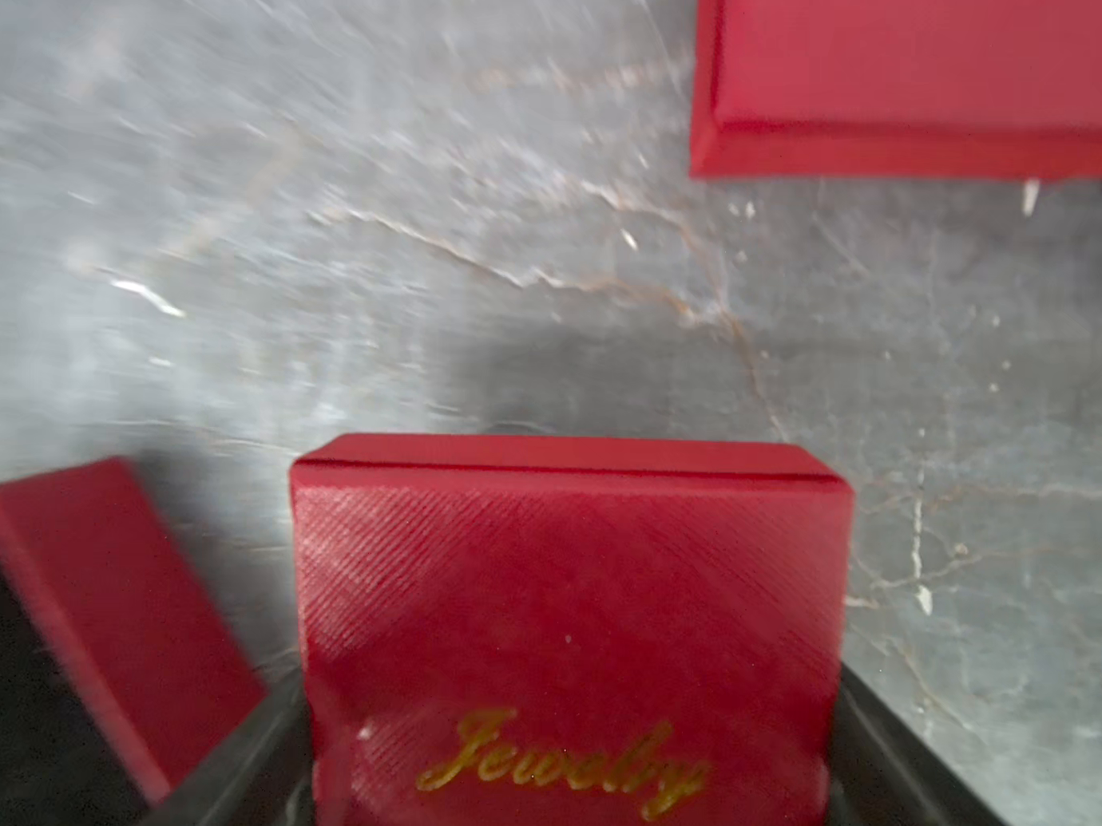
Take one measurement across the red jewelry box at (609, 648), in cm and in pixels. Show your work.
Real size ≈ 8.0 cm
Edges: (302, 648), (838, 648)
Size in pixels = 838 - 302 = 536 px
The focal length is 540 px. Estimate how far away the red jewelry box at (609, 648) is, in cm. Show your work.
Distance from the camera = focal length * real size / size in pixels = 540 * 8.0 / 536 = 8.1 cm
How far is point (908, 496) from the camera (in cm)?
12.3
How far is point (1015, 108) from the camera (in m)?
0.084
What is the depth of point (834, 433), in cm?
12.3
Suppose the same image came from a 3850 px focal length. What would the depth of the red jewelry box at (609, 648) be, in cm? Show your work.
Distance from the camera = focal length * real size / size in pixels = 3850 * 8.0 / 536 = 57.5 cm
